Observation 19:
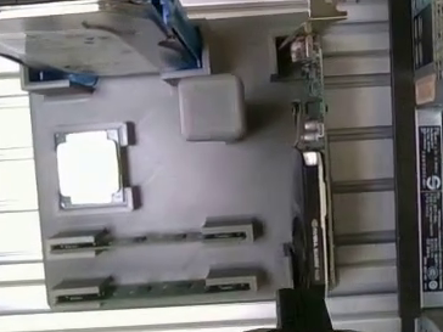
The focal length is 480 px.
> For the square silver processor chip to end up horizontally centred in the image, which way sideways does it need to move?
right
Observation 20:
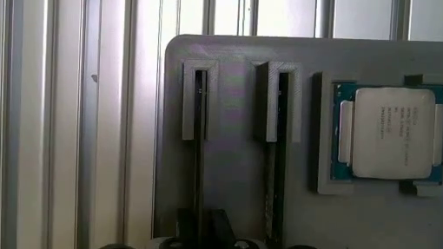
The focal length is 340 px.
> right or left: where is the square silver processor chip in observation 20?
right
